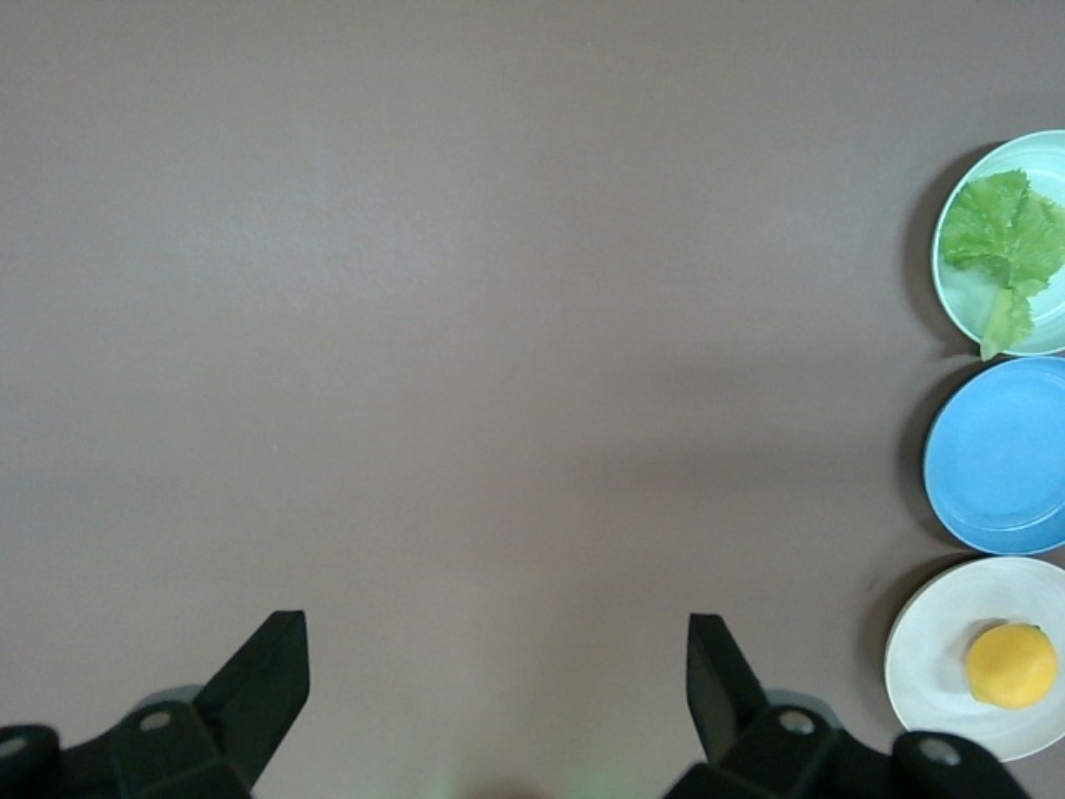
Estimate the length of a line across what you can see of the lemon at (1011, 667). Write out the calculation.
Physical size ~ 8.1 cm
Endpoints: (1011, 623), (1011, 709)
Apparent size = 709 - 623 = 86 px
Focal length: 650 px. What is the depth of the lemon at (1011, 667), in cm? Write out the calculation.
Depth = focal length * physical size / apparent size = 650 * 8.1 / 86 = 61.2 cm
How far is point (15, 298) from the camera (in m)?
0.599
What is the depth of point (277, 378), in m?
0.616
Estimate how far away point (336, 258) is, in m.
0.596
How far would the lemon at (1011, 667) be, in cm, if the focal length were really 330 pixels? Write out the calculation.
Depth = focal length * physical size / apparent size = 330 * 8.1 / 86 = 31.1 cm
